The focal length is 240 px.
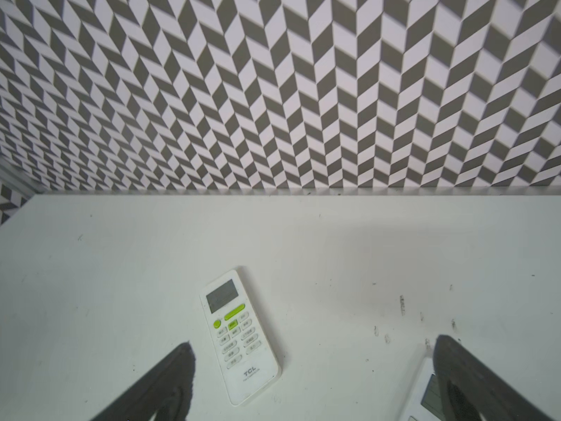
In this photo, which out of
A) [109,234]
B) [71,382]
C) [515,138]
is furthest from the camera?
[109,234]

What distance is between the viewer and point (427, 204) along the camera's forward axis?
12.79 inches

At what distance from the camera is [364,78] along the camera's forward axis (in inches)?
10.61

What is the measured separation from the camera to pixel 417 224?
0.310 metres

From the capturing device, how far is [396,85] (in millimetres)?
266

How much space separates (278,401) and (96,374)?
23.1 centimetres

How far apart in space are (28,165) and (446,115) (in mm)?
800

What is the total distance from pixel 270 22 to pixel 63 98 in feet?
1.184

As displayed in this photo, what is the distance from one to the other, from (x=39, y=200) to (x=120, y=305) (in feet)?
1.532

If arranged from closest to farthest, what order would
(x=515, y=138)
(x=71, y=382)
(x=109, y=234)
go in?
(x=515, y=138)
(x=71, y=382)
(x=109, y=234)

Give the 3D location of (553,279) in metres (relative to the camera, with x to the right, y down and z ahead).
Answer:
(0.298, 0.070, 0.221)

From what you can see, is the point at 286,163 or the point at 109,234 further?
the point at 109,234

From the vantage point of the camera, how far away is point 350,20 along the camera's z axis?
0.240 metres

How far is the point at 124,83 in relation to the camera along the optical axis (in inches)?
14.27

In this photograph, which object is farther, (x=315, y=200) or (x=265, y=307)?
(x=315, y=200)

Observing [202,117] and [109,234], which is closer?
[202,117]

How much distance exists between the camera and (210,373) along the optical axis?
0.264 meters

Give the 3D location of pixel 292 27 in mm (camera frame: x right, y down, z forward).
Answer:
(15, -183, 258)

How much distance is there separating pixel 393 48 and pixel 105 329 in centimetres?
48.4

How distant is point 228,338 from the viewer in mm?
274

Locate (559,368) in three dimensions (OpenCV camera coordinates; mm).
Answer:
(252, 134, 178)

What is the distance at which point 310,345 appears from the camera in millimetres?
252

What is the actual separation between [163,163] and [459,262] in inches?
19.39
